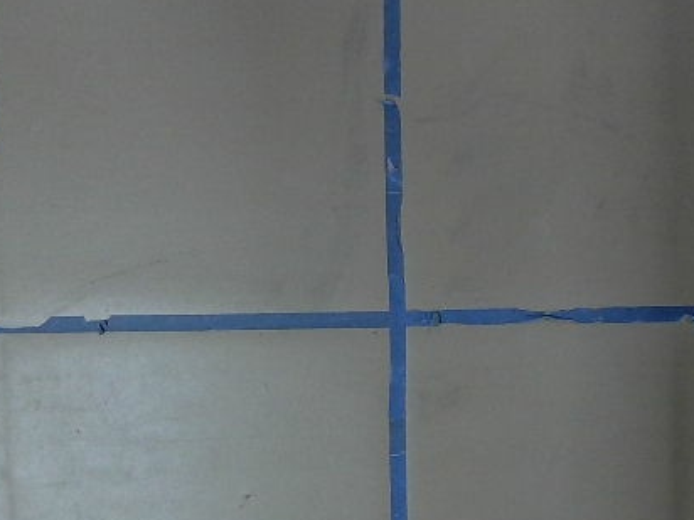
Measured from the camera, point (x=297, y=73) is 19 inches away.
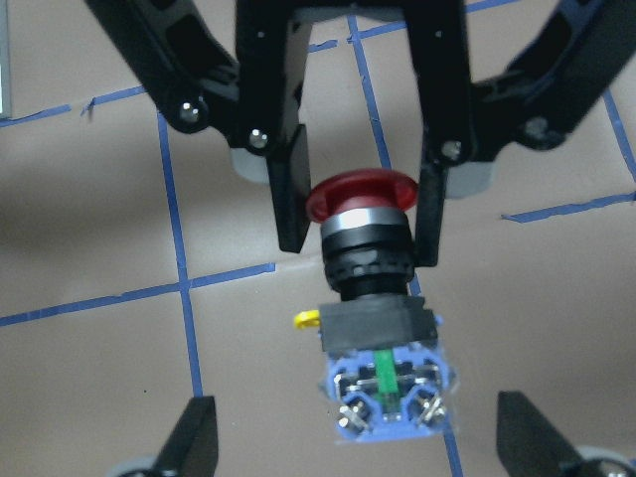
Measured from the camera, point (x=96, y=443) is 19 inches away.
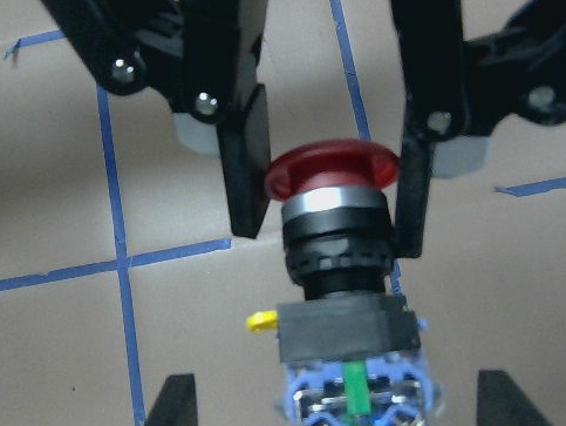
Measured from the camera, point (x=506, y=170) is 19 inches away.
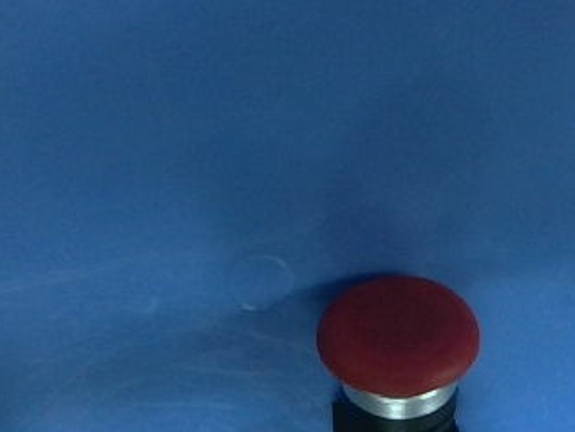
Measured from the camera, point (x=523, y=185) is 8 inches away.
